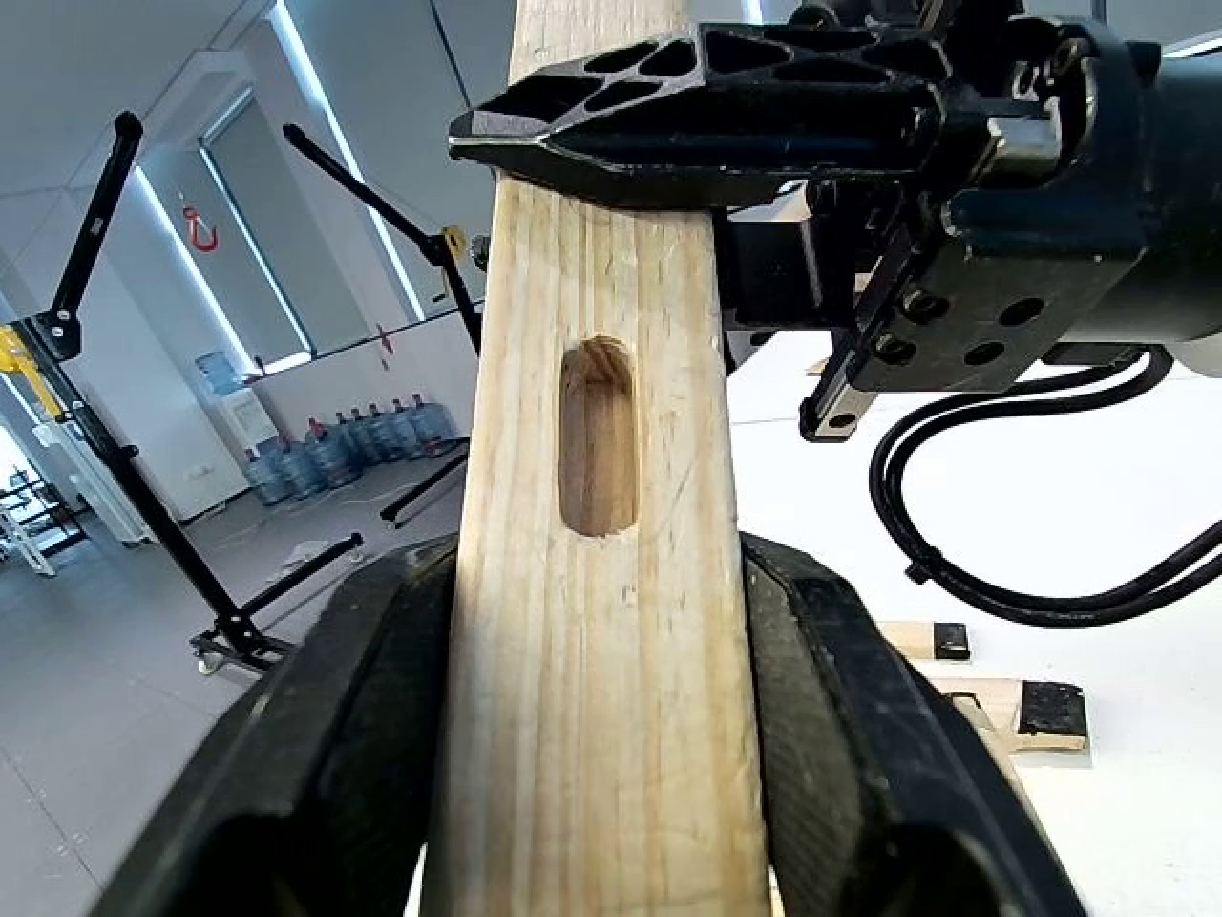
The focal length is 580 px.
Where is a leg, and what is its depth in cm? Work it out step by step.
Position in the image: (611, 652)
Edges: (461, 547), (737, 547)
Size in the image = 737 − 461 = 276 px
True size ≈ 3.8 cm
Depth = focal length × true size ÷ size in the image = 580 × 3.8 ÷ 276 = 8.0 cm
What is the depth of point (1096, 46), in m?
0.08
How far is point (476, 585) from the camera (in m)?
0.08
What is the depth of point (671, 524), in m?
0.08
